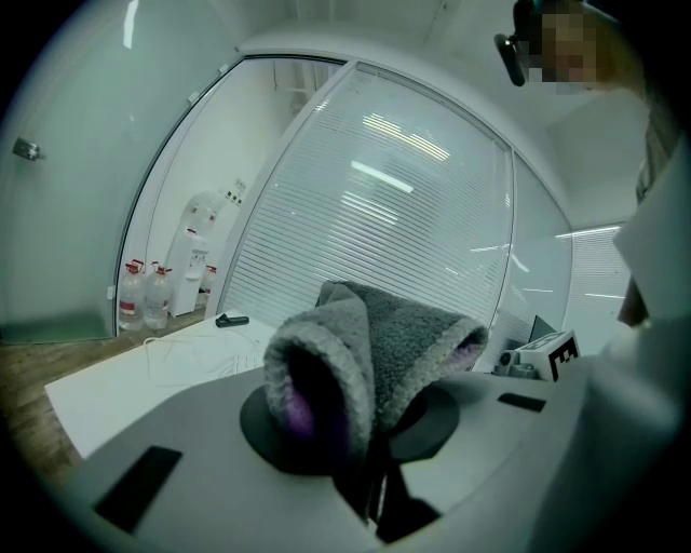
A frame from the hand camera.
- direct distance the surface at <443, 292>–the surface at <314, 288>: 559 millimeters
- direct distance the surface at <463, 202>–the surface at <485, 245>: 249 millimeters
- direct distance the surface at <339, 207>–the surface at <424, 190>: 405 millimeters
